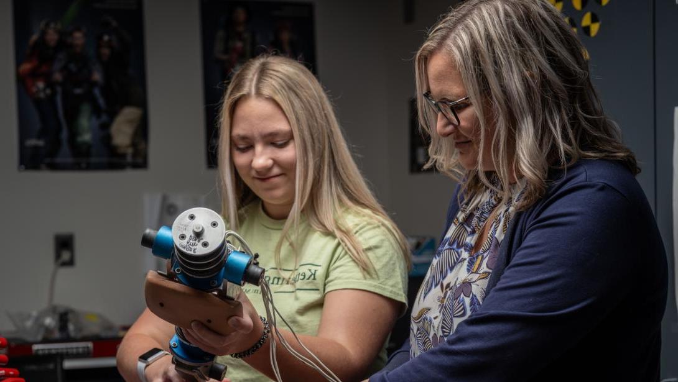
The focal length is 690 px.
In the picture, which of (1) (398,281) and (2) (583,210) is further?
(1) (398,281)

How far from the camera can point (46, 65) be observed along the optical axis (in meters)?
3.03

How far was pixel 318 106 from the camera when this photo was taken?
4.58 ft

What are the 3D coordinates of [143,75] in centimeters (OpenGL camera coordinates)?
(-88, 52, -314)

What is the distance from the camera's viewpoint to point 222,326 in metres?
0.97

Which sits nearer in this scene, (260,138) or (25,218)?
(260,138)

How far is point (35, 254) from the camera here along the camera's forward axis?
3.01m

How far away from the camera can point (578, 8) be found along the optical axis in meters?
1.50

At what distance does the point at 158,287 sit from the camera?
0.94m

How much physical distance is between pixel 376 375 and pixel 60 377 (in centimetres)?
191

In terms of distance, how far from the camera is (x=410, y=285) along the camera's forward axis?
2.57 m

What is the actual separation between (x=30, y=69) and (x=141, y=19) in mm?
526

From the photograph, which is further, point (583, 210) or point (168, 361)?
point (168, 361)

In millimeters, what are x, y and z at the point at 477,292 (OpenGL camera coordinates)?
(196, -144, -981)

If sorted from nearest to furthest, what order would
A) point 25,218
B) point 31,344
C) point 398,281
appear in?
point 398,281 < point 31,344 < point 25,218

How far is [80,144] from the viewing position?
307 centimetres

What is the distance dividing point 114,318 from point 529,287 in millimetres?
2603

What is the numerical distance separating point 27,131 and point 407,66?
1712 mm

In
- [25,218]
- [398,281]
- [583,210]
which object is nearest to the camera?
[583,210]

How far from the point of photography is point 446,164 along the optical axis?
47.6 inches

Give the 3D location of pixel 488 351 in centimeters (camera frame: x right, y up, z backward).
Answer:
(19, -20, -86)

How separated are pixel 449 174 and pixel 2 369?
852 mm

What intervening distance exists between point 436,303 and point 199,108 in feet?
7.64
